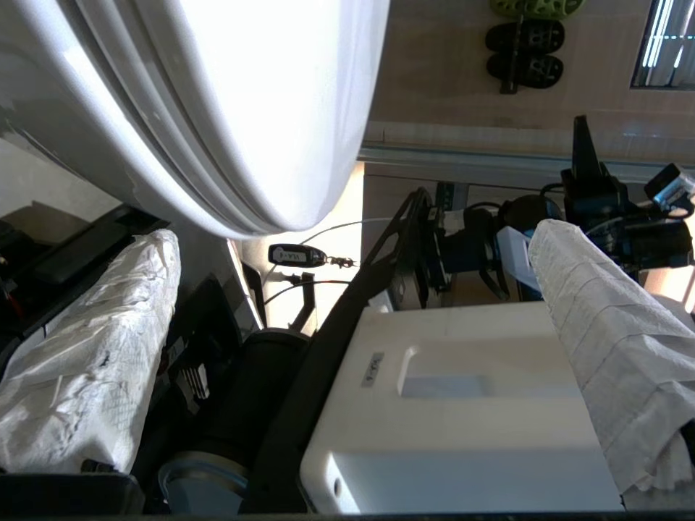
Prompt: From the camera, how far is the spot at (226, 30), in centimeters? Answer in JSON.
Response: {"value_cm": 15.3}

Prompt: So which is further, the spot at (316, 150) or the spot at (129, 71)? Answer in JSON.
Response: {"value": "spot at (316, 150)"}

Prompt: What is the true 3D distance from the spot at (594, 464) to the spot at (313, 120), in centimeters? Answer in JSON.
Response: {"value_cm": 25.8}

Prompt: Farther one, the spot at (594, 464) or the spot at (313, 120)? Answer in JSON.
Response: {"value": "spot at (594, 464)"}

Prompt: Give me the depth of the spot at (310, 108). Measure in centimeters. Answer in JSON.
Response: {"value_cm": 23.8}

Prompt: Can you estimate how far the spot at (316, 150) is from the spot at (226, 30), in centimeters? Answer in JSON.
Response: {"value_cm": 10.9}

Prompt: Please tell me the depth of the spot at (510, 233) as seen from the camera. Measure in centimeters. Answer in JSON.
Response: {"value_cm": 62.0}

